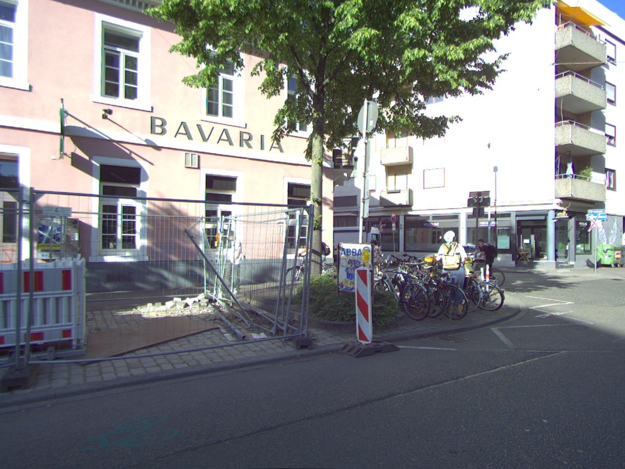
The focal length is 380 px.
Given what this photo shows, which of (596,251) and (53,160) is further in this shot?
(596,251)

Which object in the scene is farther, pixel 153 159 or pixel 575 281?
pixel 575 281

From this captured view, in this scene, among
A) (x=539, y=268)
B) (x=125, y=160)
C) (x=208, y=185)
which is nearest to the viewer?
(x=125, y=160)

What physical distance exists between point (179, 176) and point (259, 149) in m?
2.88

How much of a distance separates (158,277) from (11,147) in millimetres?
4817

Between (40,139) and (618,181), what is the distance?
34997mm

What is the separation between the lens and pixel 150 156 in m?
11.1

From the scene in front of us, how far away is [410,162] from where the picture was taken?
2840 centimetres

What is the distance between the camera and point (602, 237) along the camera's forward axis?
90.4 ft

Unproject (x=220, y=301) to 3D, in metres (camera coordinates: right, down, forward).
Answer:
(-2.05, 1.43, 8.43)

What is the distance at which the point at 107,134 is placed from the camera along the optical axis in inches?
410

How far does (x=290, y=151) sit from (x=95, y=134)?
628cm

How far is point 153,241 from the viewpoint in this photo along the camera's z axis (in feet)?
36.5

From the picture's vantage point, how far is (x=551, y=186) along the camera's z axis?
77.8 ft

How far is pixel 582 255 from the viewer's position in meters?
25.9

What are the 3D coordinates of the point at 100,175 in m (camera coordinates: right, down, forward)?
(-5.93, -1.59, 10.46)

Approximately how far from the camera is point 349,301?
688 centimetres

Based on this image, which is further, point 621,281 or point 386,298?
point 621,281

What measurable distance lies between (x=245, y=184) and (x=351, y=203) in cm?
1895

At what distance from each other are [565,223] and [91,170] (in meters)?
26.5

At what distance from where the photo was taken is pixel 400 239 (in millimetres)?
28687

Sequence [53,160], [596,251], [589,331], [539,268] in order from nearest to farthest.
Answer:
[589,331], [53,160], [539,268], [596,251]

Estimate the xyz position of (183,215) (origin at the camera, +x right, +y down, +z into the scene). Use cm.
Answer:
(-397, -56, 1164)
